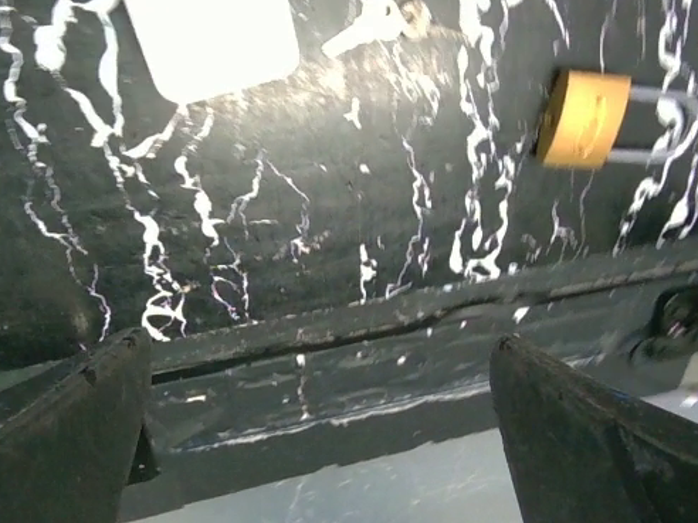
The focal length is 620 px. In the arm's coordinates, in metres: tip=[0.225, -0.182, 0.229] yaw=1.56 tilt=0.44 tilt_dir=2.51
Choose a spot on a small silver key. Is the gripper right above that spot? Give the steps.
Small silver key: pixel (378, 24)
Where the gripper would land: (219, 109)
Error right in the picture ≈ 0.087 m
Error up in the picture ≈ 0.040 m
Picture right, in the arm's axes = (cos(yaw), sin(yaw)) = (cos(1.56), sin(1.56)) = (0.011, 1.000)
Picture up, in the arm's axes = (-sin(yaw), cos(yaw)) = (-1.000, 0.011)
Move = error right * picture right + error up * picture up = 0.087 * (0.011, 1.000) + 0.040 * (-1.000, 0.011) = (-0.039, 0.087) m
Goal = tip + move = (0.225, -0.182) + (-0.039, 0.087) = (0.186, -0.095) m
Distance to move = sqrt((-0.039)^2 + 0.087^2) = 0.095 m
Lined up (within 0.02 m)? 0.095 >= 0.02, so no
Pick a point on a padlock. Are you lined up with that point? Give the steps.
Padlock: pixel (592, 95)
Where the gripper would land: (219, 109)
Error right in the picture ≈ 0.218 m
Error up in the picture ≈ -0.003 m
Picture right, in the arm's axes = (cos(yaw), sin(yaw)) = (cos(1.56), sin(1.56)) = (0.011, 1.000)
Picture up, in the arm's axes = (-sin(yaw), cos(yaw)) = (-1.000, 0.011)
Move = error right * picture right + error up * picture up = 0.218 * (0.011, 1.000) + (-0.003) * (-1.000, 0.011) = (0.005, 0.218) m
Goal = tip + move = (0.225, -0.182) + (0.005, 0.218) = (0.230, 0.036) m
Distance to move = sqrt(0.005^2 + 0.218^2) = 0.218 m
Lined up (within 0.02 m)? 0.218 >= 0.02, so no
